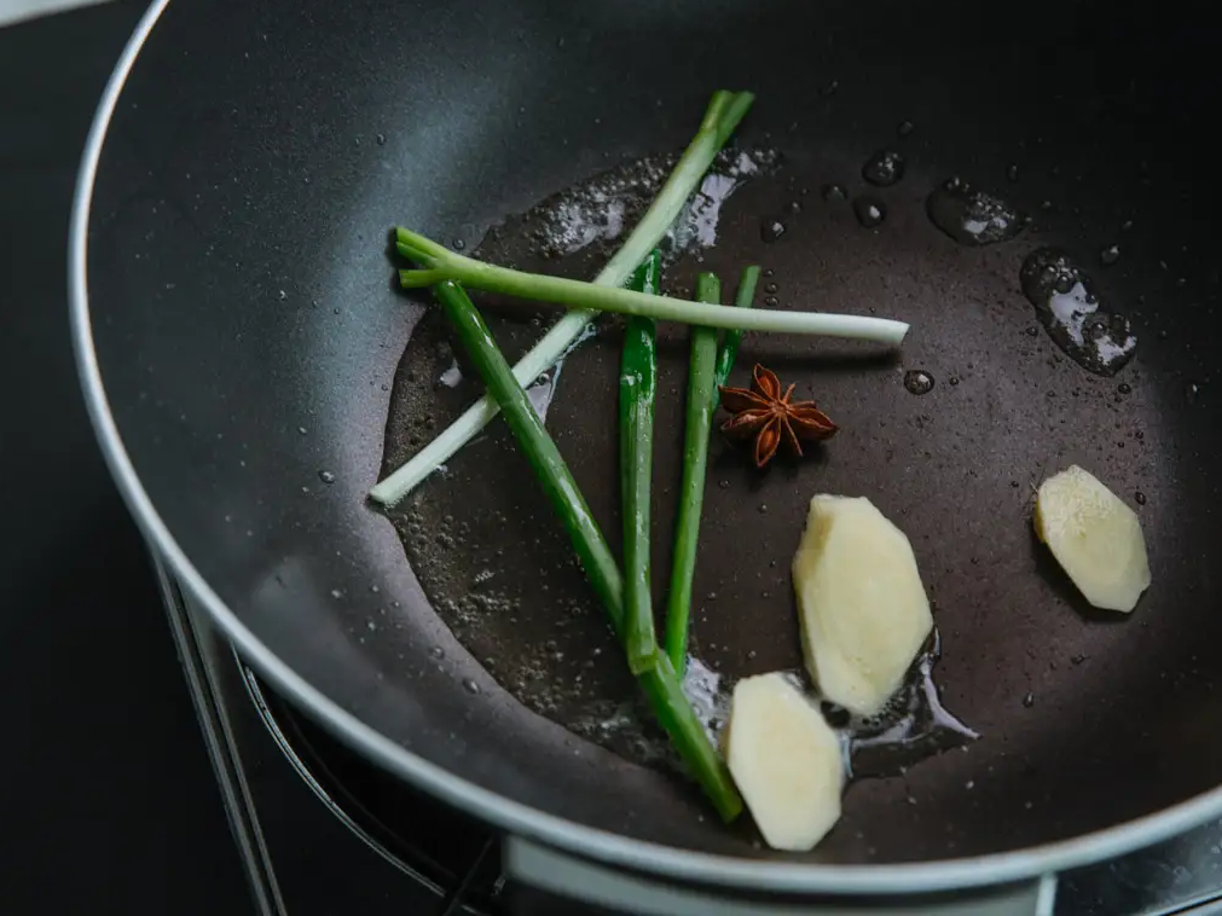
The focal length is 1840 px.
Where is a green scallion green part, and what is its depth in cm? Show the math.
Position in the image: (585, 543)
Endpoints: (445, 282), (733, 816)
Span in the image = √((733 - 445)² + (816 - 282)²) = 607 px
Physical span ≈ 13.2 cm
Depth = focal length · physical span / span in the image = 1840 · 13.2 / 607 = 40.0 cm
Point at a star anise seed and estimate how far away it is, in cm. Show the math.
Position in the image: (771, 418)
Endpoints: (718, 398), (828, 436)
Span in the image = √((828 - 718)² + (436 - 398)²) = 116 px
Physical span ≈ 2.7 cm
Depth = focal length · physical span / span in the image = 1840 · 2.7 / 116 = 42.8 cm
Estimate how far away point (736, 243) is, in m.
0.47
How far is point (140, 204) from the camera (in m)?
0.38
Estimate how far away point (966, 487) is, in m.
0.43
